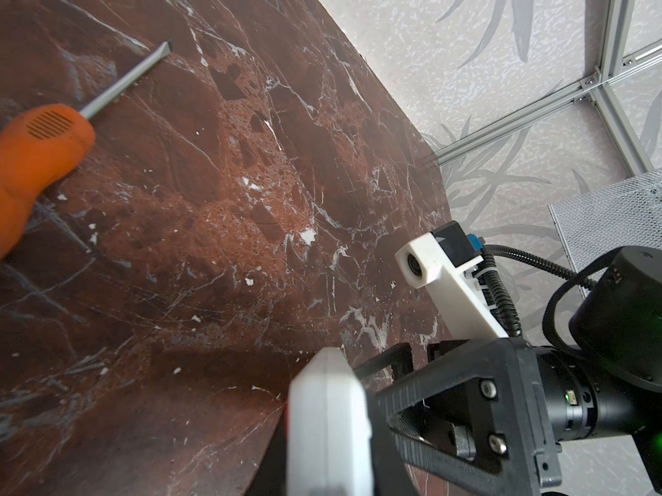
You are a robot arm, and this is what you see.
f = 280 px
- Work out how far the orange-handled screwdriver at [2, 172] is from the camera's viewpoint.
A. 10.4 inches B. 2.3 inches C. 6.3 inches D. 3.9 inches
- D
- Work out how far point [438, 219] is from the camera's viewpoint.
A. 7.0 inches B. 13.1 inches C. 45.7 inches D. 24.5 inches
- D
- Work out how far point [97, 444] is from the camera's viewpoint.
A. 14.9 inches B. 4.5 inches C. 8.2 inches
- B
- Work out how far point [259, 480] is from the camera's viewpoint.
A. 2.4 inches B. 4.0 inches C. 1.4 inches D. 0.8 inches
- A
